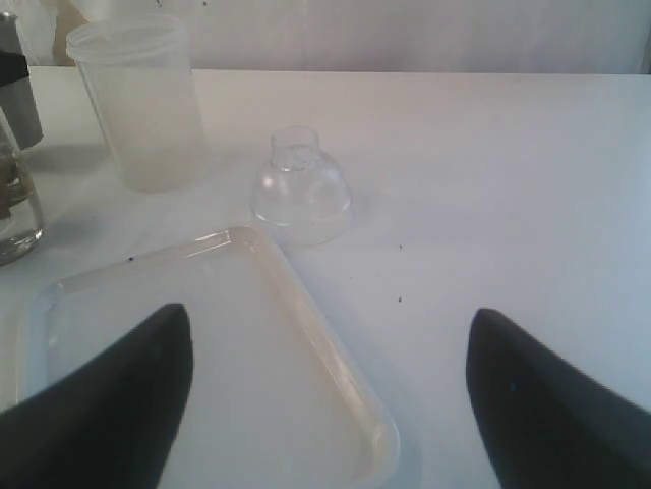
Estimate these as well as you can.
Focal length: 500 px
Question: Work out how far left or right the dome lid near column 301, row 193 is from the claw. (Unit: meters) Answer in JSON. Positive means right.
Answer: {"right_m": -0.016}

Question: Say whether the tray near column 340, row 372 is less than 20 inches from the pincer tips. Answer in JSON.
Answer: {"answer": true}

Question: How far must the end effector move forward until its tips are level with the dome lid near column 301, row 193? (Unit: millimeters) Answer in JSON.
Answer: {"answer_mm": 275}

